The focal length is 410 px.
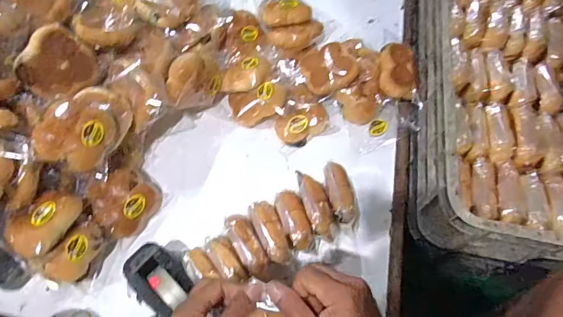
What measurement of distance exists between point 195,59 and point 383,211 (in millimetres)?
434

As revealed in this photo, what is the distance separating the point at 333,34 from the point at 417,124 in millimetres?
283

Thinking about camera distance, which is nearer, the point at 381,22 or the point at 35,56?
the point at 35,56

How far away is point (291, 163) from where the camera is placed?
0.79 metres

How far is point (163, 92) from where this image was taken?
0.70 m

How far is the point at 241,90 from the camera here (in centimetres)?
77.7

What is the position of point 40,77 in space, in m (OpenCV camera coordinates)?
(-0.386, -0.128, 0.615)

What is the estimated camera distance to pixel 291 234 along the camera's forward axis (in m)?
0.64

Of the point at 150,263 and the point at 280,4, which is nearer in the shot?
the point at 150,263

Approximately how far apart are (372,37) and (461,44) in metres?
0.20

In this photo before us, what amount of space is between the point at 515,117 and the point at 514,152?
0.195 feet

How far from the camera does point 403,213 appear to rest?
748 mm

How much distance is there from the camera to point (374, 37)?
35.49 inches

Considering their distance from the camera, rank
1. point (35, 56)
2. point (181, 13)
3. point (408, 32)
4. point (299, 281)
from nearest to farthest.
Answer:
1. point (299, 281)
2. point (35, 56)
3. point (181, 13)
4. point (408, 32)

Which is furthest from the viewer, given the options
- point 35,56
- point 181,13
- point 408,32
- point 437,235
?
point 408,32

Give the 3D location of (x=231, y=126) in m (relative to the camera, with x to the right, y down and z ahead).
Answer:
(-0.100, -0.064, 0.803)

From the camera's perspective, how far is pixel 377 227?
2.433 feet

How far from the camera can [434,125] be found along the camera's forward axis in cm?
69.0

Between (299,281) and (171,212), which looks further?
(171,212)

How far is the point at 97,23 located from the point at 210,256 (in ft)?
1.56

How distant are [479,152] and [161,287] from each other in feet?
1.70

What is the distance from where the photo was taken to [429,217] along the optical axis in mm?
692

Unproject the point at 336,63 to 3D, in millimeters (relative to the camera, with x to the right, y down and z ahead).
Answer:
(104, -181, 776)
